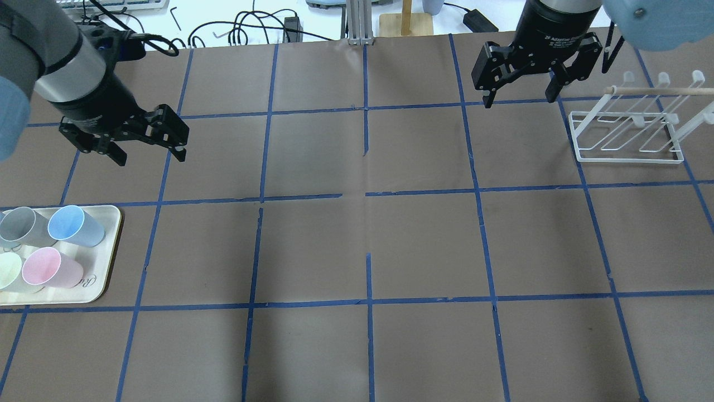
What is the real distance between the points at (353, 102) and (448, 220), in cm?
38.6
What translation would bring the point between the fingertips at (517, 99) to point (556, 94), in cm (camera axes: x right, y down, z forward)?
4.5, -0.1, -2.3
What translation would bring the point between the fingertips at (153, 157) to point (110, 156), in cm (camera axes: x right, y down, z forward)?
-4.7, 0.1, -2.8
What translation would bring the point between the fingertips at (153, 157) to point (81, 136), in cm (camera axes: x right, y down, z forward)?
-6.3, -2.2, -6.3
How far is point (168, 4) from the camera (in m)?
1.299
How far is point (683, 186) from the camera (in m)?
0.854
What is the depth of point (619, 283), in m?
0.773
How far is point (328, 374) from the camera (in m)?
0.738
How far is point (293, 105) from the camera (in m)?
0.997
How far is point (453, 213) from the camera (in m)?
0.860
